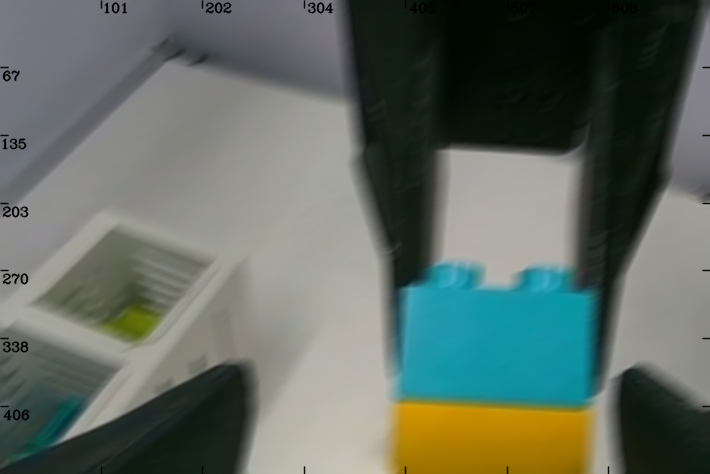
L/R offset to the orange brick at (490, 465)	Right by 1.1 cm.
